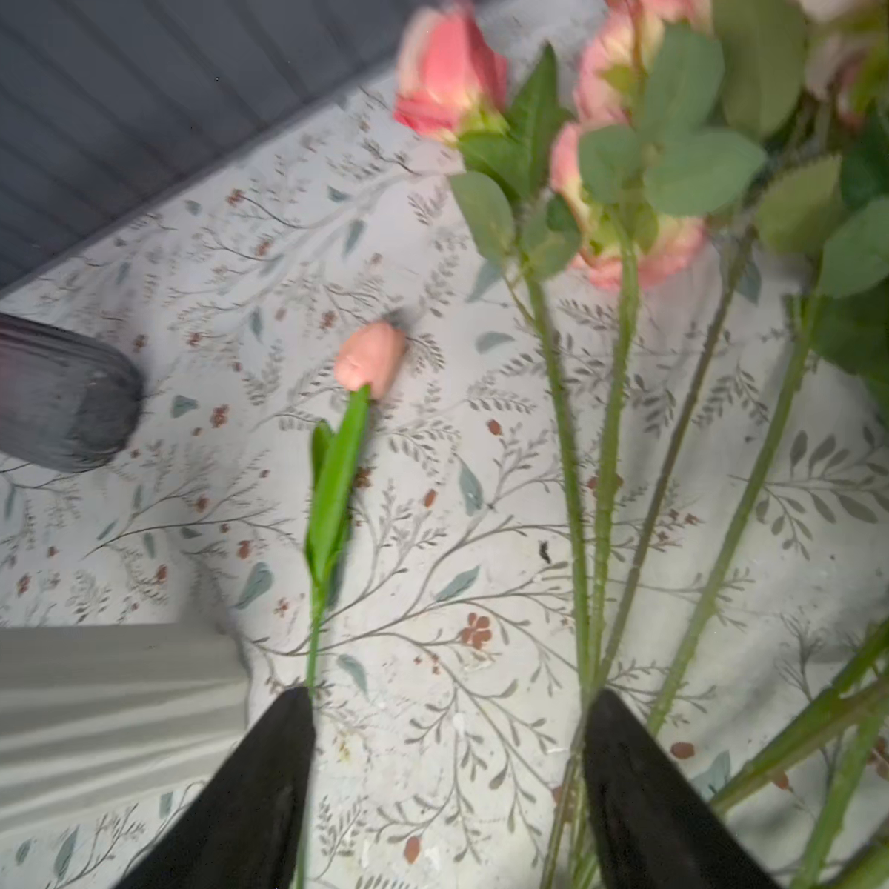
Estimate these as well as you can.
Which side of the frame, left or right, holds the pink rose at (679, 242)?

Right

Would tapping the pink rose at (679, 242) from the left move it closer to the middle of the image?

No

